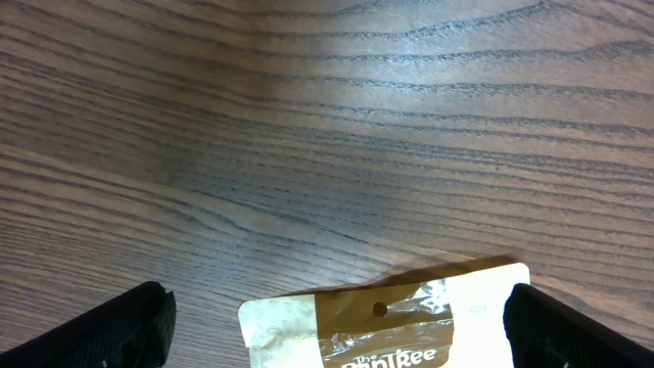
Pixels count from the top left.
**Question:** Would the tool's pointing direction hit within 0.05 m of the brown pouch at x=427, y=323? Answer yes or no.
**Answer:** No

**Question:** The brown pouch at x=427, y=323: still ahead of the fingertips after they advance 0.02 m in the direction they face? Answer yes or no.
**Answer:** Yes

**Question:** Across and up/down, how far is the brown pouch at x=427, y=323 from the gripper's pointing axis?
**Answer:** Right by 0.052 m, down by 0.067 m

